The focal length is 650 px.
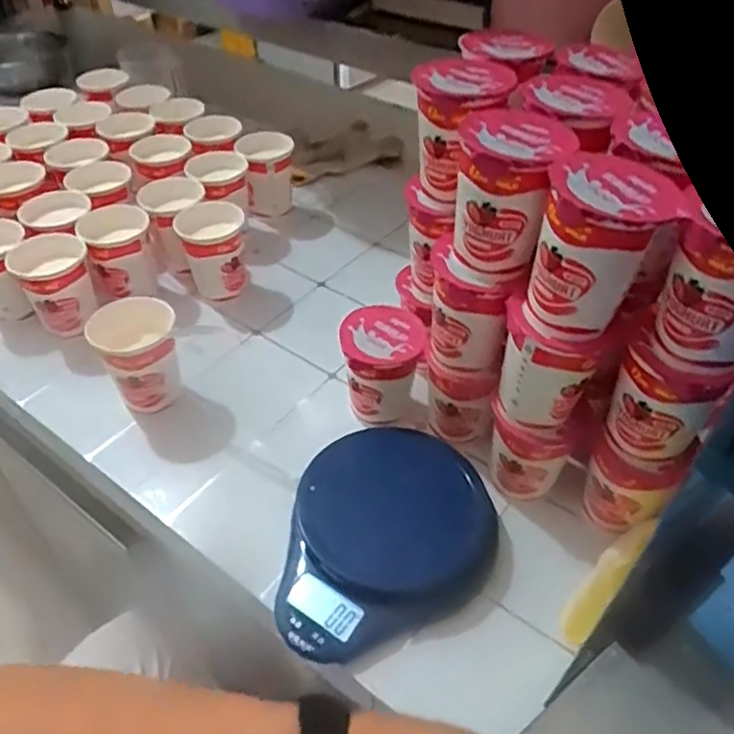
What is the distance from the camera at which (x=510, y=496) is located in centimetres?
51.3

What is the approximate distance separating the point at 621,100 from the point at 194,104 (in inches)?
23.52

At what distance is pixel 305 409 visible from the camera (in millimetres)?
582

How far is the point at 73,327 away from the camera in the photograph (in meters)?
0.627

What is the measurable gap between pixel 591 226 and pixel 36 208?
57.8 centimetres

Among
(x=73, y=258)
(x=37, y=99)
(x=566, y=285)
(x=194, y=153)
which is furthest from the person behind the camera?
(x=37, y=99)

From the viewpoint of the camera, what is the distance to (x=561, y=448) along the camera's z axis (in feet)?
1.482

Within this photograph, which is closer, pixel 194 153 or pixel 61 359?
pixel 61 359

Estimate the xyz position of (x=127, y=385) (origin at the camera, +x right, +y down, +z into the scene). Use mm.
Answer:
(-197, 15, 531)

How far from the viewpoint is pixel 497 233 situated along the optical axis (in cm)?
39.6

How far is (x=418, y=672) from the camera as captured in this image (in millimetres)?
421

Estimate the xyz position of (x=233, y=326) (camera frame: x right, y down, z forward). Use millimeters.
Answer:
(-137, -42, 665)

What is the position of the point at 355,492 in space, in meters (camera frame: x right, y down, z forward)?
(-0.008, 0.092, 0.474)

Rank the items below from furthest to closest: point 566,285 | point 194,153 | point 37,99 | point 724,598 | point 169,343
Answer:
point 37,99 > point 194,153 > point 169,343 > point 724,598 > point 566,285

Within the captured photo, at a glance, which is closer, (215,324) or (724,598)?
(724,598)

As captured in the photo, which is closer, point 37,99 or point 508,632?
point 508,632

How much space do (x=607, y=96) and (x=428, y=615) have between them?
0.361 metres

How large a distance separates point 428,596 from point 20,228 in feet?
1.685

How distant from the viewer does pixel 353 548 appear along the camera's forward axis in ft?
1.489

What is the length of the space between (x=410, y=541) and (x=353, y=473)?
2.61 inches

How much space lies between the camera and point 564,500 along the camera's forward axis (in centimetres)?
52.6

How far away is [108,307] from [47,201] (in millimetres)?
221

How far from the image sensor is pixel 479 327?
44.2cm
